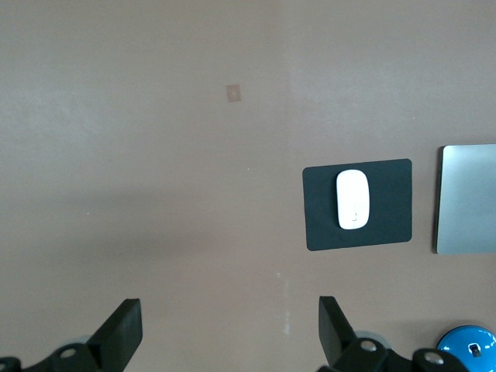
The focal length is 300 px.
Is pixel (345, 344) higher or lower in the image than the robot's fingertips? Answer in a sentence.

In the image, pixel (345, 344) appears lower than the robot's fingertips.

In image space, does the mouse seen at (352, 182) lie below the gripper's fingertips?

No.

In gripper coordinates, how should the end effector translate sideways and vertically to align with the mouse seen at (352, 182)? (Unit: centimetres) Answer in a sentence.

The in-plane displacement from the gripper axis to the mouse seen at (352, 182) amounts to 19.5 centimetres right and 4.1 centimetres up.

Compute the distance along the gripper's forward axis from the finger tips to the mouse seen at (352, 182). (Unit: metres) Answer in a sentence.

Only counting the approach direction, the mouse seen at (352, 182) is forward of the fingertip plane by 0.388 metres.

